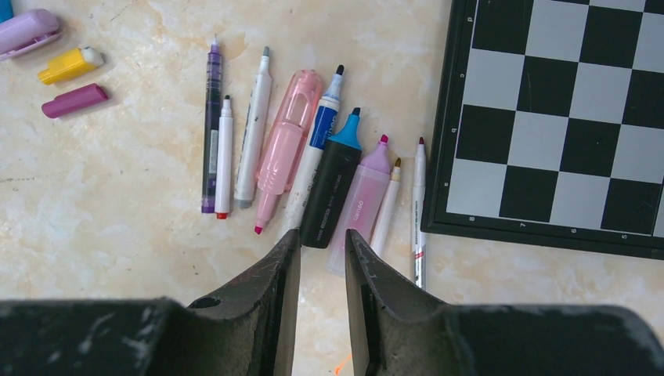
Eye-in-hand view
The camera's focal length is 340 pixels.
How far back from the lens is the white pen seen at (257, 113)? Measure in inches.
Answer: 9.1
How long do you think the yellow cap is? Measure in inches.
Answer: 1.7
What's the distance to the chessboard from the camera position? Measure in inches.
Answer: 8.9
